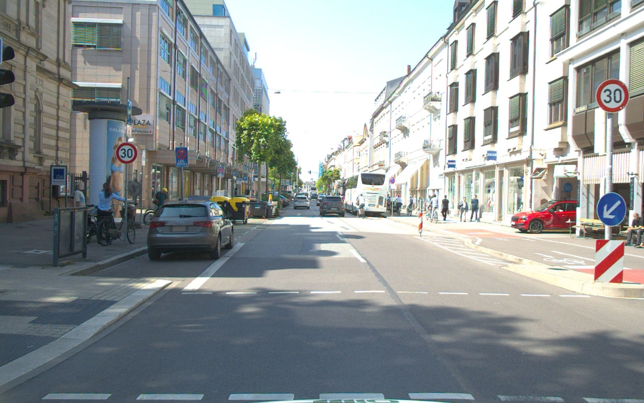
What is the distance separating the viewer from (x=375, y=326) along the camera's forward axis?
21.6ft

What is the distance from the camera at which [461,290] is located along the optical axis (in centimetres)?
936

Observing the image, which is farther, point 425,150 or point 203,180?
point 203,180

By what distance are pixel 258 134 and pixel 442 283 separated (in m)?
31.0

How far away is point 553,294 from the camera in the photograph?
31.0ft

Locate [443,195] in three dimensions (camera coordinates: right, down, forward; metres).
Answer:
(10.14, -0.19, 47.14)

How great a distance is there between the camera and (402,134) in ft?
217

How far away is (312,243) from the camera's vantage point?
1787 centimetres

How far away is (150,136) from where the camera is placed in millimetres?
39429

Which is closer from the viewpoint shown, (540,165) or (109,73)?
(540,165)

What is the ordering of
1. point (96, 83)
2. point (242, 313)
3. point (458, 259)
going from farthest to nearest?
point (96, 83)
point (458, 259)
point (242, 313)

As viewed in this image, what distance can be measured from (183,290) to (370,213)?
37360 millimetres

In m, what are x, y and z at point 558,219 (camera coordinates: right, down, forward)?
(11.19, 0.98, 26.25)

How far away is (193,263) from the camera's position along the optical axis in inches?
506

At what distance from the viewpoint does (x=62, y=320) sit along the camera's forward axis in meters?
6.58

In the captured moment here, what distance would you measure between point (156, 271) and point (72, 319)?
4816 mm

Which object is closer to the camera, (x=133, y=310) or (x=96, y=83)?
(x=133, y=310)

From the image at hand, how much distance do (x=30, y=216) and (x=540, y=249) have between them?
64.1 feet

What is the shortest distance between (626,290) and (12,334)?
9361mm

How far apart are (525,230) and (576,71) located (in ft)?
25.6

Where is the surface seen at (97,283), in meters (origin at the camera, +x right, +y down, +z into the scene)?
(-3.92, 1.39, 9.22)

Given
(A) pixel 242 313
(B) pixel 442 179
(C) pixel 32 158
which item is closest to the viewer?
(A) pixel 242 313

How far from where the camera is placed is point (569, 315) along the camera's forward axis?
7425 mm
